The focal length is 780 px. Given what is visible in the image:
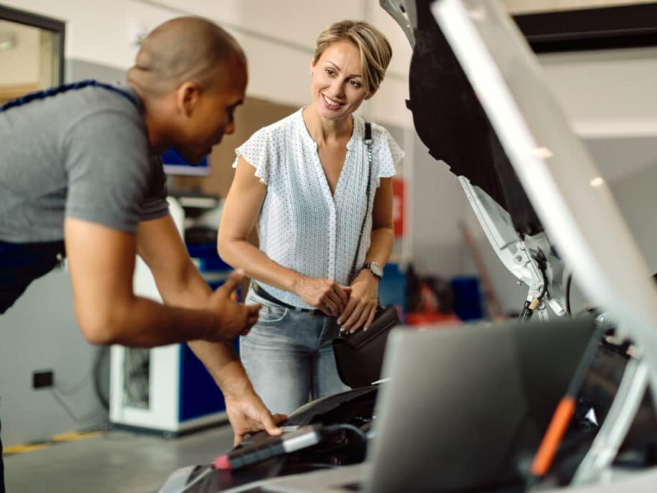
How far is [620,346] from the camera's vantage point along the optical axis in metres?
1.58

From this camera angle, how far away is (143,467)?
4285 mm

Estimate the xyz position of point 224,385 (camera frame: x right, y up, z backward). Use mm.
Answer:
(-215, -287, -1607)

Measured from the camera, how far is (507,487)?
1.06m

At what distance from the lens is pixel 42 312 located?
15.7 feet

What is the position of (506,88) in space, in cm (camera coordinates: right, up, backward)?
(22, 20, -98)

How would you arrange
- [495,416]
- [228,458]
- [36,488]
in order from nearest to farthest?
[495,416]
[228,458]
[36,488]

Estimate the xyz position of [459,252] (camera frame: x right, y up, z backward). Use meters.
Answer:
(1.84, -0.08, -10.88)

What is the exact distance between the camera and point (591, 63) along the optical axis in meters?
8.84

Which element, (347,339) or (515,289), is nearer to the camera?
(347,339)

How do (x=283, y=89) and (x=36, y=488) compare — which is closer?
(x=36, y=488)

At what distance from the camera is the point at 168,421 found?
4.96m

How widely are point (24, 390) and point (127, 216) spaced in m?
3.98

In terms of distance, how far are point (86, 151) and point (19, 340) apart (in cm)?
387

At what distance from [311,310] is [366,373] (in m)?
0.25

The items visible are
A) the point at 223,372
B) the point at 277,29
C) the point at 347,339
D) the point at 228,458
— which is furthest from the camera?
the point at 277,29

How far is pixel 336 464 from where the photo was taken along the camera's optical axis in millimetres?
1405

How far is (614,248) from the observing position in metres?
0.94

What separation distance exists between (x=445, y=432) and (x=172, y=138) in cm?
68

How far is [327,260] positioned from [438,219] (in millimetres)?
8195

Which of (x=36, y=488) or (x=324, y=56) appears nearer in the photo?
(x=324, y=56)

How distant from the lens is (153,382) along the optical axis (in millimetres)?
4976

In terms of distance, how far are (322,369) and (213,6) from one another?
451 cm
